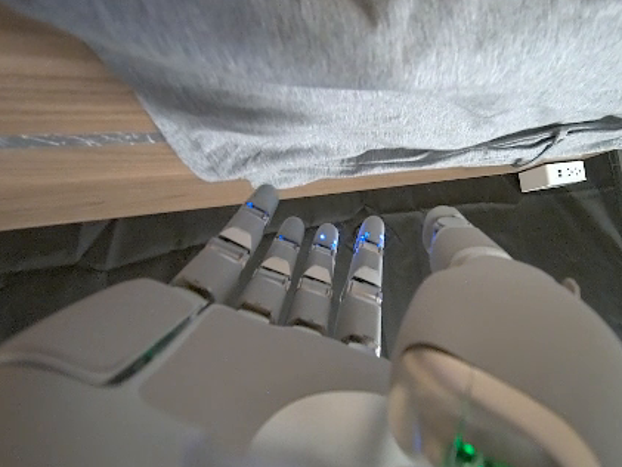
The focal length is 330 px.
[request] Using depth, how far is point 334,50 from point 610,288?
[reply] 1033 mm
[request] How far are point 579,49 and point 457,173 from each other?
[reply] 485 mm
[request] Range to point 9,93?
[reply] 174 mm
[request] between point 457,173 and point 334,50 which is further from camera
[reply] point 457,173
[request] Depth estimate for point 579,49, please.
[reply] 149 mm
